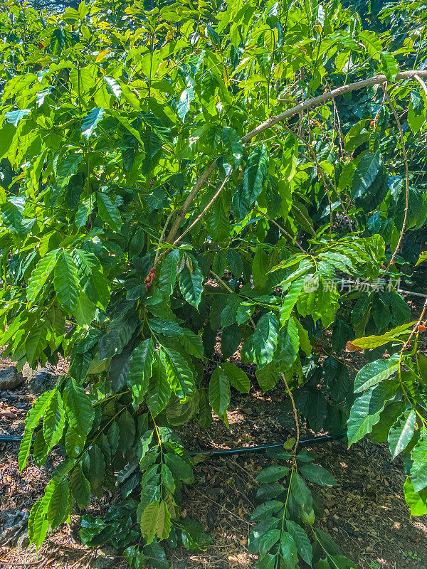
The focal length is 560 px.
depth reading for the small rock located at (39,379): 1.84 m.
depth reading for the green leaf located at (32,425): 1.05 m.
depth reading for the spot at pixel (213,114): 1.02 m.
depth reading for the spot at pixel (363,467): 1.66 m.
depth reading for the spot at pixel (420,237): 2.34 m.
